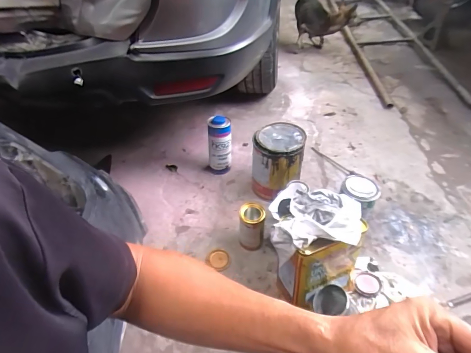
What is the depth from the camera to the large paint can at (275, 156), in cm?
105.5
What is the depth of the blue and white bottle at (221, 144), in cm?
115.5
